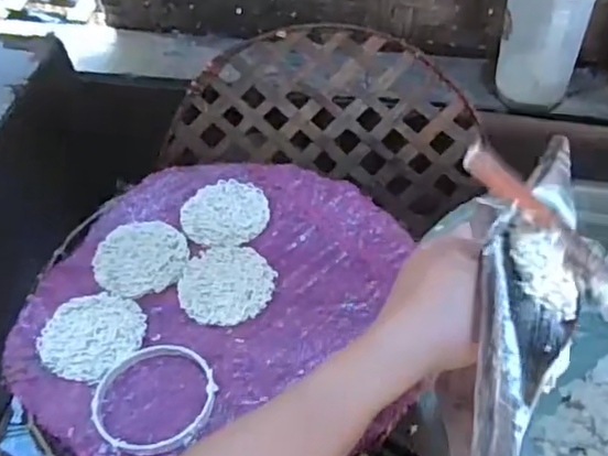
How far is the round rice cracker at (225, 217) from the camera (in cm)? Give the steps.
Endpoints: (179, 212), (270, 212)
True span ≈ 8.8 cm
Apparent span = 270 - 179 = 91 px
Focal length ≈ 650 px
Depth = focal length × true span / apparent span = 650 × 8.8 / 91 = 62.9 cm
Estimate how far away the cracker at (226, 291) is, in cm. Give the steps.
Endpoints: (176, 286), (275, 286)
True span ≈ 8.8 cm
Apparent span = 275 - 176 = 99 px
Depth = focal length × true span / apparent span = 650 × 8.8 / 99 = 57.8 cm
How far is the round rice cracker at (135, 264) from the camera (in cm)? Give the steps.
Endpoints: (92, 259), (188, 259)
True span ≈ 8.8 cm
Apparent span = 188 - 92 = 96 px
Depth = focal length × true span / apparent span = 650 × 8.8 / 96 = 59.6 cm
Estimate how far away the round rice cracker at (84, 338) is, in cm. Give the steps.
Endpoints: (35, 339), (143, 339)
True span ≈ 9.0 cm
Apparent span = 143 - 35 = 108 px
Depth = focal length × true span / apparent span = 650 × 9.0 / 108 = 54.2 cm
